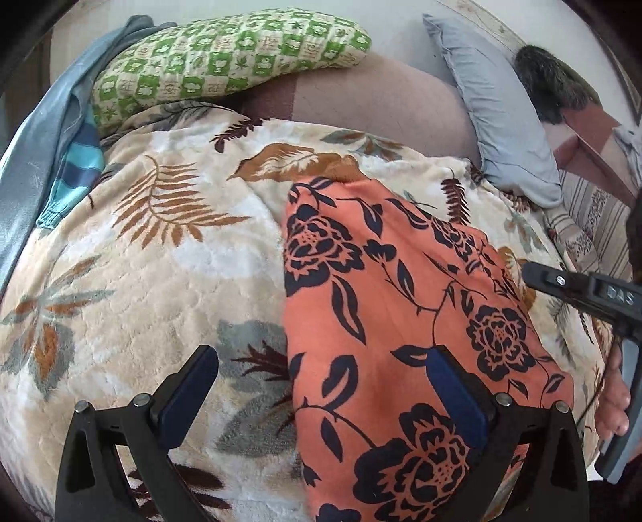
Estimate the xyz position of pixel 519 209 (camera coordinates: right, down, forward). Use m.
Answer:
(0.478, -0.160, 0.431)

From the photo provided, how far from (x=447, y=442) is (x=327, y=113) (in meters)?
0.51

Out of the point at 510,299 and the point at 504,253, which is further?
the point at 504,253

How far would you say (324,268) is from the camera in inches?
5.59

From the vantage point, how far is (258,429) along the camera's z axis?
0.12m

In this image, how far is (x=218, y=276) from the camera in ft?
0.60

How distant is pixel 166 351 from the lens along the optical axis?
0.14 m

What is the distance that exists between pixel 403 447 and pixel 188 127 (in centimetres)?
45.7

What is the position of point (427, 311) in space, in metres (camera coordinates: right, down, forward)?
(0.071, 0.023, 0.151)

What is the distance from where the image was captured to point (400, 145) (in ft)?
1.31

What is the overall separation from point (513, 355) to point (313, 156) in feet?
1.12

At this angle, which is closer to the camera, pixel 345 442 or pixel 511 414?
pixel 511 414

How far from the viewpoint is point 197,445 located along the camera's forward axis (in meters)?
0.11

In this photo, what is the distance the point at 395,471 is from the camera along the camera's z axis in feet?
0.26

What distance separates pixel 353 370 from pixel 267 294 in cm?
9.8

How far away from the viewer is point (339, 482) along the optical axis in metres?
0.08

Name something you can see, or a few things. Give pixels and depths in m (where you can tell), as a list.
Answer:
- blue-grey pillow [498,108]: 0.338 m
- green checked pillow [225,60]
- cream leaf-print blanket [160,281]: 0.165 m

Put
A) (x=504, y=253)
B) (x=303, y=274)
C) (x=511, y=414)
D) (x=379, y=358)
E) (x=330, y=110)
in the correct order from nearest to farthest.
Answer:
(x=511, y=414), (x=379, y=358), (x=303, y=274), (x=504, y=253), (x=330, y=110)
